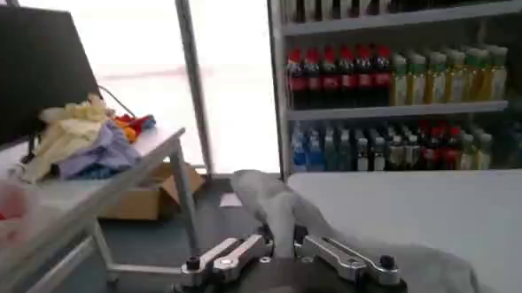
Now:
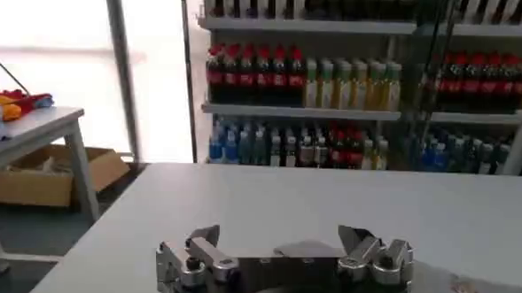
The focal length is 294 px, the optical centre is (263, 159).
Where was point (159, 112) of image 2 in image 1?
[229, 124]
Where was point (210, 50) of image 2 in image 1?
[289, 57]
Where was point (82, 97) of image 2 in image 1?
[161, 114]
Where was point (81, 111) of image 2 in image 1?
[183, 129]
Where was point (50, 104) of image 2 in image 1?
[153, 124]
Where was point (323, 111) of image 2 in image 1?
[414, 107]
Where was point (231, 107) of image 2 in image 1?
[316, 112]
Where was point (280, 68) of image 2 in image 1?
[366, 67]
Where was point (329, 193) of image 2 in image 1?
[508, 197]
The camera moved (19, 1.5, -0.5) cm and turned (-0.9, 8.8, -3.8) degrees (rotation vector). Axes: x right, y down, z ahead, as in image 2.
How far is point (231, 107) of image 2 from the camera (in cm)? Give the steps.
Same point in image 1: (316, 112)
Lens distortion: small
Without the rotation = (316, 112) rotated by (0.9, -8.8, 3.8) degrees = (273, 110)
Parallax in x = 273 - 231 = 42 px
Pixels from centre = 273 - 263 = 10 px
Depth = (focal length · move right - pixels from centre · move ahead) / parallax = (294 · 19 - 10 · (-0.5)) / 42 = (5586 - (-5)) / 42 = 5591 / 42 = 133.1 cm
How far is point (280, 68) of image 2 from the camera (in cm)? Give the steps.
Same point in image 1: (366, 67)
Lens distortion: small
Without the rotation = (366, 67) rotated by (0.9, -8.8, 3.8) degrees = (324, 71)
Parallax in x = 324 - 280 = 44 px
Pixels from centre = 324 - 263 = 61 px
Depth = (focal length · move right - pixels from centre · move ahead) / parallax = (294 · 19 - 61 · (-0.5)) / 44 = (5586 - (-30.5)) / 44 = 5616.5 / 44 = 127.6 cm
